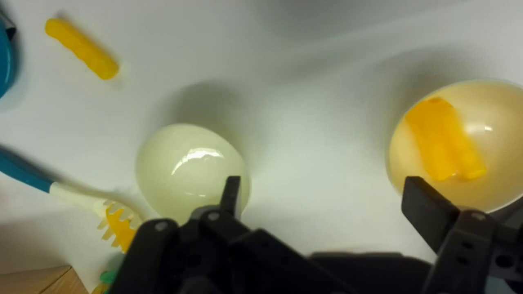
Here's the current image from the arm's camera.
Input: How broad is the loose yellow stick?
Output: It's about 1.6 centimeters across.
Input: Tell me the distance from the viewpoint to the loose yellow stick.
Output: The camera is 20.7 centimeters from the loose yellow stick.
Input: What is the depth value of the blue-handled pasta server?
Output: 26.3 centimeters or so.
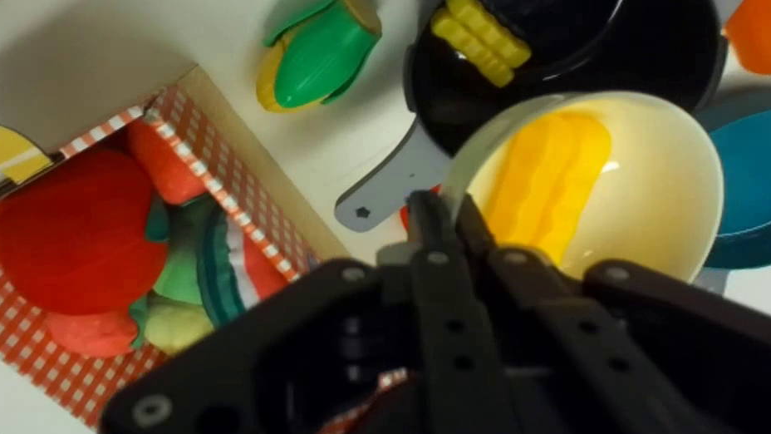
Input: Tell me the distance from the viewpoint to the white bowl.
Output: The camera is 18.1 centimeters from the white bowl.
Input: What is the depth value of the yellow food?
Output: 18.2 centimeters or so.
